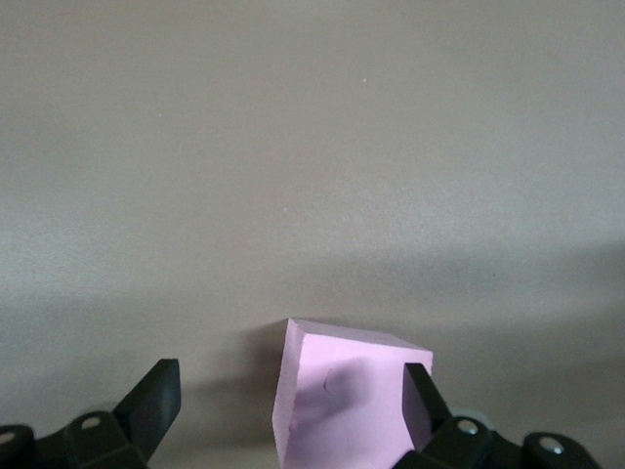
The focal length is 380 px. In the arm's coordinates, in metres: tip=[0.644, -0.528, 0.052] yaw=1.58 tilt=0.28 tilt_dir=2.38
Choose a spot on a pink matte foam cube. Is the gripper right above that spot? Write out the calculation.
Pink matte foam cube: at (337, 409)
Going straight down, the gripper lands at: (290, 380)
Offset right in the image ≈ 0.019 m
Offset up in the image ≈ -0.013 m
Image right, in the arm's axes = (cos(yaw), sin(yaw)) = (cos(1.58), sin(1.58)) = (-0.009, 1.000)
Image up, in the arm's axes = (-sin(yaw), cos(yaw)) = (-1.000, -0.009)
Move = offset right × image right + offset up × image up = 0.019 × (-0.009, 1.000) + (-0.013) × (-1.000, -0.009) = (0.013, 0.019) m
New position = tip + move = (0.644, -0.528) + (0.013, 0.019) = (0.657, -0.509) m
Length of the move = √(0.013² + 0.019²) = 0.023 m
Lined up (within 0.02 m)? 0.023 ≥ 0.02, so no
